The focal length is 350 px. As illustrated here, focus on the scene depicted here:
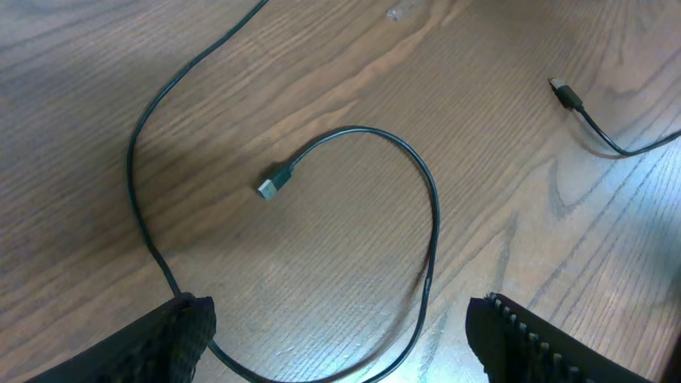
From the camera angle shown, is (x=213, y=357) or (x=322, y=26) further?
(x=322, y=26)

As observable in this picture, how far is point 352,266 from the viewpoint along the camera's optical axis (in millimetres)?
280

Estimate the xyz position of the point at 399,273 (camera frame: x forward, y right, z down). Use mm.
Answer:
(286, 46, 68)

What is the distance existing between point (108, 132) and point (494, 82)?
0.366 metres

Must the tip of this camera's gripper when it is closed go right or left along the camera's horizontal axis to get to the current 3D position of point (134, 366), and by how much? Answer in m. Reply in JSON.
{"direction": "left", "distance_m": 0.040}

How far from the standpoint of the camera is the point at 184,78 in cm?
29.6

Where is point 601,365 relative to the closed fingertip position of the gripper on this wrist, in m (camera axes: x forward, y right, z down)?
(-0.037, 0.045, -0.004)

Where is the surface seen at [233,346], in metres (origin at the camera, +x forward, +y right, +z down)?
(0.246, -0.079, 0.111)

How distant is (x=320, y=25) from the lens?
34.2cm

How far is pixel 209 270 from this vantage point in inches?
10.11

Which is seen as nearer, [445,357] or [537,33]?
[445,357]

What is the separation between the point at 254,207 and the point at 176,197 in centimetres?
6.0

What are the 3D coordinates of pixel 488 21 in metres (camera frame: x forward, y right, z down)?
(0.392, 0.166, -0.195)

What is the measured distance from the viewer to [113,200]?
256 millimetres

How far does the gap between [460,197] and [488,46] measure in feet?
0.608

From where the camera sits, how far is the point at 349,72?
1.091 feet

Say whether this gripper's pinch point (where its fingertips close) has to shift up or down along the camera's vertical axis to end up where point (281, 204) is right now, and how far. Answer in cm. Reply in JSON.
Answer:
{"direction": "up", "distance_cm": 2.3}

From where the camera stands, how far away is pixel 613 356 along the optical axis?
305 mm

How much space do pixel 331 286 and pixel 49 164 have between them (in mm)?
231

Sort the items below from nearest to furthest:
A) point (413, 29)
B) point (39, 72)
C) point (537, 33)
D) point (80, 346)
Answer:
point (80, 346), point (39, 72), point (413, 29), point (537, 33)

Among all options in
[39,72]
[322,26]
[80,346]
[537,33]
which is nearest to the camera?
[80,346]

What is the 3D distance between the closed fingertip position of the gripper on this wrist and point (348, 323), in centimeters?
18.5

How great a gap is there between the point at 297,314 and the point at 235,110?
0.177 metres

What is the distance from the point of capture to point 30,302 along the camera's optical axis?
8.98 inches

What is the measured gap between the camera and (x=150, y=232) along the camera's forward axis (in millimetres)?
256

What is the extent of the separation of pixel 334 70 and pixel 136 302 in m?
0.253

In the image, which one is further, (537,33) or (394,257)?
(537,33)
